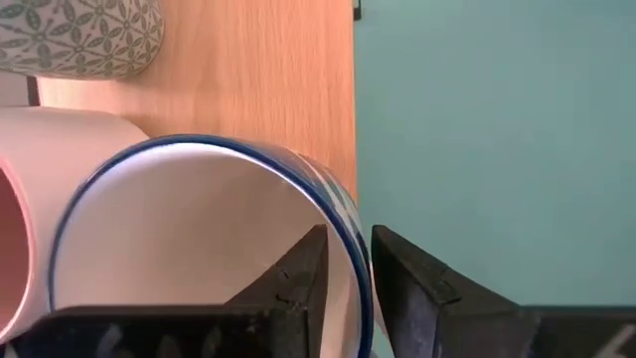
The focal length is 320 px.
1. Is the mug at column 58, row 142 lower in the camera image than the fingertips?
No
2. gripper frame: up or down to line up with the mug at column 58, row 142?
up
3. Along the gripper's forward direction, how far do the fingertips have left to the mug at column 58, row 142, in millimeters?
30
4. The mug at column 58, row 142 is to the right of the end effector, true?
No
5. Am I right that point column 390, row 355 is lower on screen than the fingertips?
Yes
